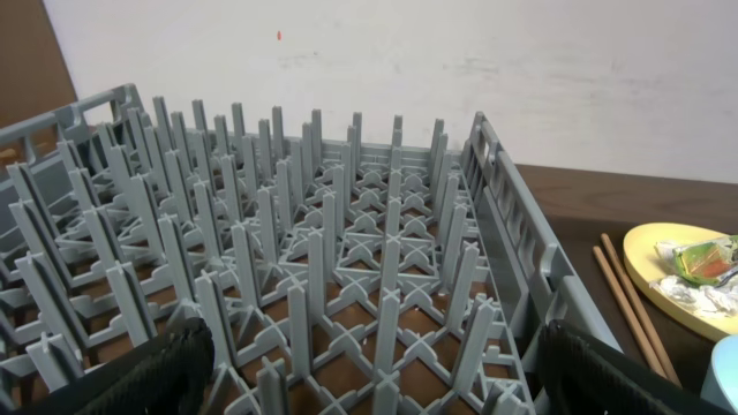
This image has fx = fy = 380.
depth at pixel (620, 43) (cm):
51
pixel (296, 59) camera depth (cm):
56
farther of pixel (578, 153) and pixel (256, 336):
pixel (578, 153)
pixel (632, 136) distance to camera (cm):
58
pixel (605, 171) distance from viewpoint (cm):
61
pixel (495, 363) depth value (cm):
27
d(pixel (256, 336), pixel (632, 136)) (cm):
61
